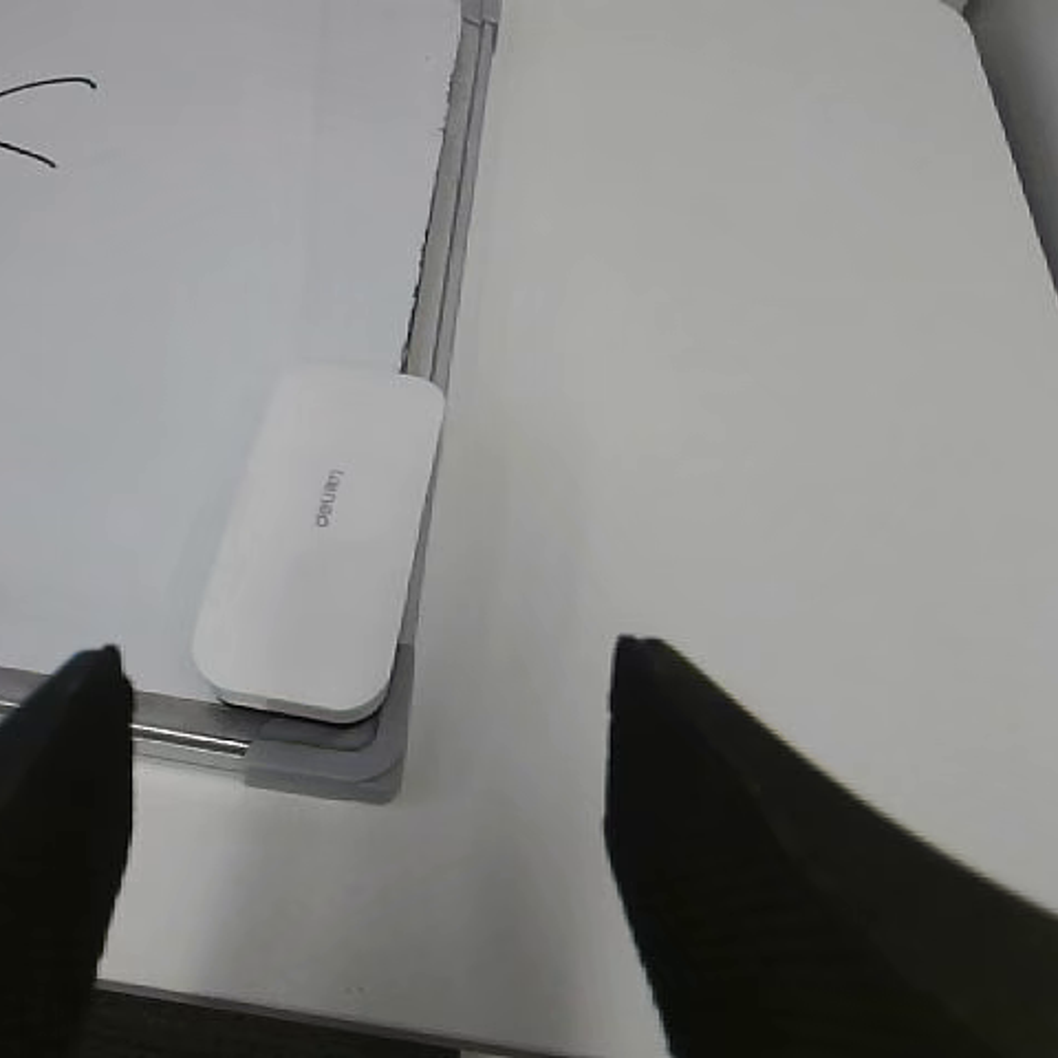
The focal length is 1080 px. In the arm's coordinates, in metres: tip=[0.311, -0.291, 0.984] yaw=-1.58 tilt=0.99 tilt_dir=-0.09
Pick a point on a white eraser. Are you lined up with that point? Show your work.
White eraser: pixel (322, 541)
Spot straight below the gripper: (263, 989)
Offset right in the image ≈ 0.012 m
Offset up in the image ≈ 0.125 m
Image right, in the arm's axes = (cos(yaw), sin(yaw)) = (cos(-1.58), sin(-1.58)) = (-0.009, -1.000)
Image up, in the arm's axes = (-sin(yaw), cos(yaw)) = (1.000, -0.009)
Move = offset right × image right + offset up × image up = 0.012 × (-0.009, -1.000) + 0.125 × (1.000, -0.009) = (0.125, -0.013) m
New position = tip + move = (0.311, -0.291) + (0.125, -0.013) = (0.436, -0.304) m
Length of the move = √(0.125² + (-0.013)²) = 0.126 m
Lined up (within 0.02 m)? 0.126 ≥ 0.02, so no
